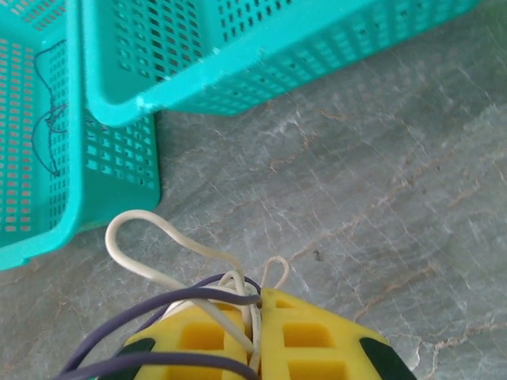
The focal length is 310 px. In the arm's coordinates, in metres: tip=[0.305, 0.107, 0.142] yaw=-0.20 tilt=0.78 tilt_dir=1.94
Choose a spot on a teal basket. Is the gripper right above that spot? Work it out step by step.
Teal basket: at (73, 172)
Spot straight below the gripper: (350, 271)
Error right in the image ≈ -0.135 m
Error up in the image ≈ 0.060 m
Image right, in the arm's axes = (cos(yaw), sin(yaw)) = (cos(-0.20), sin(-0.20)) = (0.980, -0.199)
Image up, in the arm's axes = (-sin(yaw), cos(yaw)) = (0.199, 0.980)
Move = error right × image right + error up × image up = -0.135 × (0.980, -0.199) + 0.060 × (0.199, 0.980) = (-0.120, 0.086) m
Target = tip + move = (0.305, 0.107) + (-0.120, 0.086) = (0.185, 0.193) m
Distance to move = √((-0.120)² + 0.086²) = 0.148 m
Lined up (within 0.02 m)? 0.148 ≥ 0.02, so no
